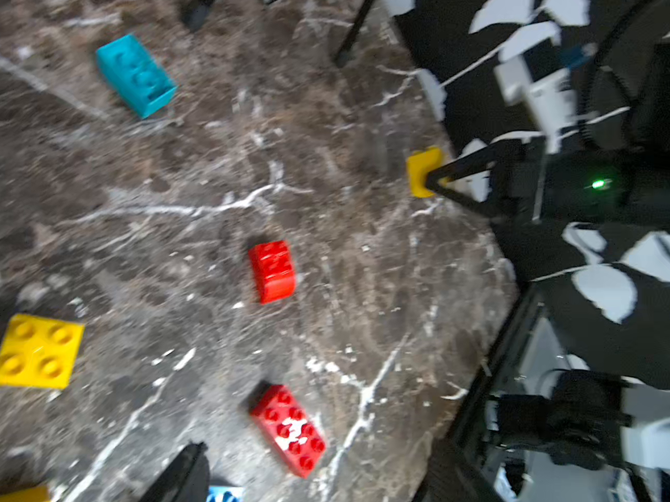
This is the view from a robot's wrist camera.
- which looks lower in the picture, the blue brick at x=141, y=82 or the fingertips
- The fingertips.
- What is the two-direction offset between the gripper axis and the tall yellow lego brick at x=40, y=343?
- 14.2 cm left; 3.1 cm down.
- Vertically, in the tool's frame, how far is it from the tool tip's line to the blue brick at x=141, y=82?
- 8.0 cm up.
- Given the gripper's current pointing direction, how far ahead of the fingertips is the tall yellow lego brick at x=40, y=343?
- Approximately 8.1 cm.
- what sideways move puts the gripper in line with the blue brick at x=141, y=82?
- 13.3 cm left.
